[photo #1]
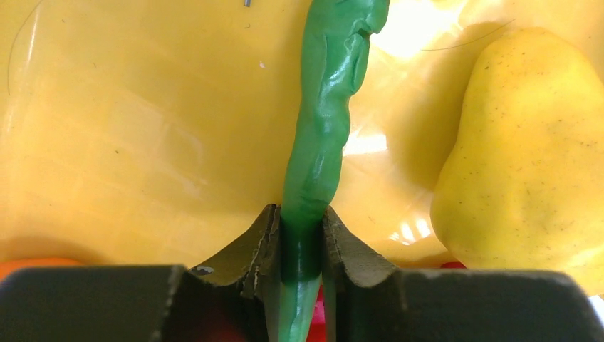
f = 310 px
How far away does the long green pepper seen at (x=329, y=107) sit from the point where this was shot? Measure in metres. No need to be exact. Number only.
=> 0.11
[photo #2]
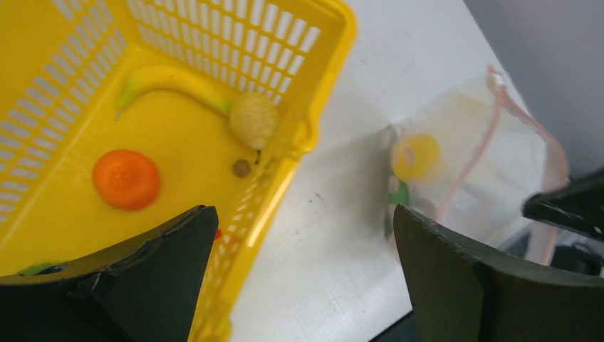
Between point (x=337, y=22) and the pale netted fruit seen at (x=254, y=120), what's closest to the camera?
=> point (x=337, y=22)
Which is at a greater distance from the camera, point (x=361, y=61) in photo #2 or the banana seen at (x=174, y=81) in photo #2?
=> point (x=361, y=61) in photo #2
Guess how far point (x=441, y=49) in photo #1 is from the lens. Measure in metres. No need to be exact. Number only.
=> 0.12
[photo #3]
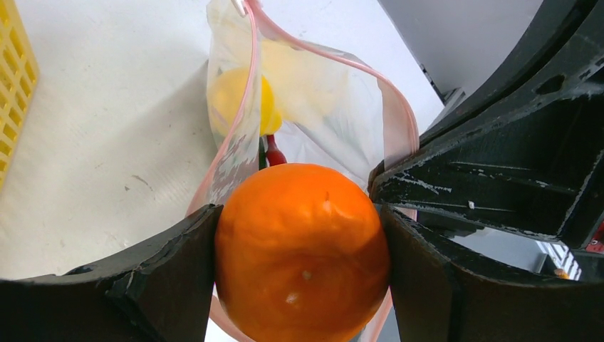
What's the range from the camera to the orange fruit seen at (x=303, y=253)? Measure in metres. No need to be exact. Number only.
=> 0.11
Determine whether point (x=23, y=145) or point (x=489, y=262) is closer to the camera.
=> point (x=489, y=262)
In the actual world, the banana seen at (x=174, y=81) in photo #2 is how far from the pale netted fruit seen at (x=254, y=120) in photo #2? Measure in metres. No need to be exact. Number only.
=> 0.14
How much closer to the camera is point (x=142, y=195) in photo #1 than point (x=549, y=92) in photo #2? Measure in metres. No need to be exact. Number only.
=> 0.48
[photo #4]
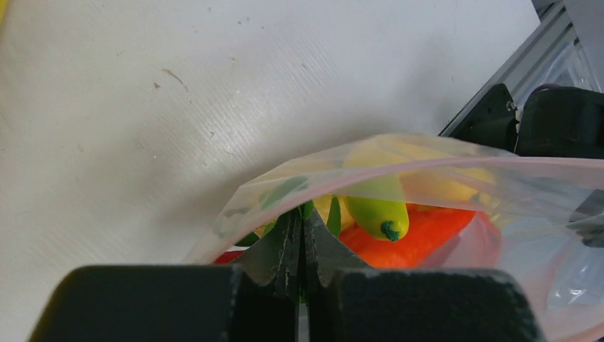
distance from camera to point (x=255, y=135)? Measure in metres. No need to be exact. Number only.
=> 0.30
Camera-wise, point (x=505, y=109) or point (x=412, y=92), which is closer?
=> point (x=412, y=92)
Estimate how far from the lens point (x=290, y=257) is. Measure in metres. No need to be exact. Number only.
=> 0.09
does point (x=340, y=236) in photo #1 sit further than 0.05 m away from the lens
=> Yes.
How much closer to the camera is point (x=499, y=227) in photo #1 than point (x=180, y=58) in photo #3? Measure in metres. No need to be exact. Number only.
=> 0.28
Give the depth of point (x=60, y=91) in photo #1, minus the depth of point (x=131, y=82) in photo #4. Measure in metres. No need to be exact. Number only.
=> -0.14
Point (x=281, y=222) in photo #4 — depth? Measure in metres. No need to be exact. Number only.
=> 0.11
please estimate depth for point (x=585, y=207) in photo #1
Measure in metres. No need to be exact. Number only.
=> 0.09
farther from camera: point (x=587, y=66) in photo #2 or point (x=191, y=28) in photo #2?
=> point (x=587, y=66) in photo #2
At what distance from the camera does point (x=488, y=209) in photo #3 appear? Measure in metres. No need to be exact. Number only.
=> 0.14
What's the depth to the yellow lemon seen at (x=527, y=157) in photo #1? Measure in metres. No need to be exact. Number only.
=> 0.10
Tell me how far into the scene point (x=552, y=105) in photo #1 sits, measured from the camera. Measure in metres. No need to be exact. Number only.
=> 0.09
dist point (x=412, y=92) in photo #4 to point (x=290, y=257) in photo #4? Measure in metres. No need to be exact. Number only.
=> 0.34
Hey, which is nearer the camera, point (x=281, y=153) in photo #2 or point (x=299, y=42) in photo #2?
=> point (x=281, y=153) in photo #2
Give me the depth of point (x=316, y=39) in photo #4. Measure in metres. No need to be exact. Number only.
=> 0.32
